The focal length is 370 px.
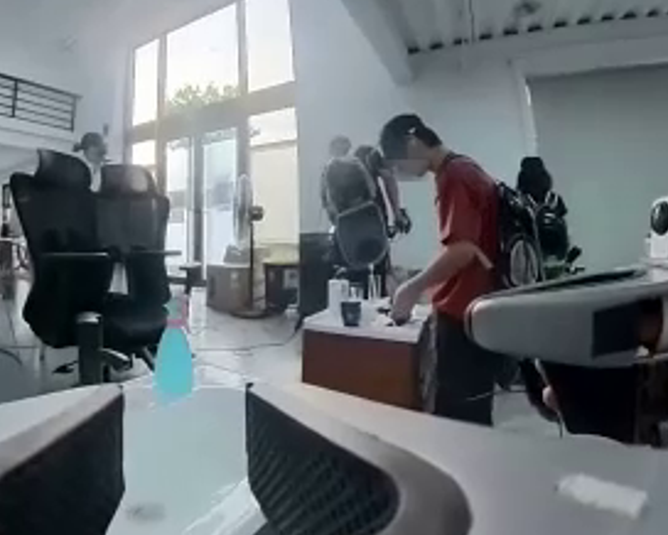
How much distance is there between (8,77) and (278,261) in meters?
5.260

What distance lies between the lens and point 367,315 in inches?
55.92

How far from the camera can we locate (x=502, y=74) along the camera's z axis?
340.6 centimetres

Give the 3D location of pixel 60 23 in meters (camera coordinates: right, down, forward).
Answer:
(-4.489, -4.375, 4.385)

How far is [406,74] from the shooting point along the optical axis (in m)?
3.533

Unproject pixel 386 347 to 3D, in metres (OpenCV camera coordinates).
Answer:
(0.181, 0.267, 1.330)

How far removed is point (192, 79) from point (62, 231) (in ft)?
14.424

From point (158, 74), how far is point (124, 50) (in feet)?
3.069

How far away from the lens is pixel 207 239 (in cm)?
475.1

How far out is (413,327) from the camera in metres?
1.393

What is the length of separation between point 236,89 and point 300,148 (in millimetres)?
1402

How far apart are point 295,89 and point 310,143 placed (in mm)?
686

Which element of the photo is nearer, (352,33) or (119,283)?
(119,283)

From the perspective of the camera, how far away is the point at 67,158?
1.220m

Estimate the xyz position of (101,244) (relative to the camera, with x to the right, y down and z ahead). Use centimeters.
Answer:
(-106.1, -8.6, 149.6)

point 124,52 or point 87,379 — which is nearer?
point 87,379

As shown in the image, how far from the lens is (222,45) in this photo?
4.477m

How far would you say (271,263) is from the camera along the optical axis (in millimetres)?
4004

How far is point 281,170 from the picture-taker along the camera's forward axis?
4389 millimetres

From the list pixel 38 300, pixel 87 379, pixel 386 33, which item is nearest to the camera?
pixel 87 379

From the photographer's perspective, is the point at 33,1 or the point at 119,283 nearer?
the point at 119,283

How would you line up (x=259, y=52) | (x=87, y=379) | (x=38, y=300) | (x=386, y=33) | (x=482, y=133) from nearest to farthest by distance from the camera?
(x=87, y=379)
(x=38, y=300)
(x=386, y=33)
(x=482, y=133)
(x=259, y=52)

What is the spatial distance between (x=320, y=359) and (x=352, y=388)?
0.502ft
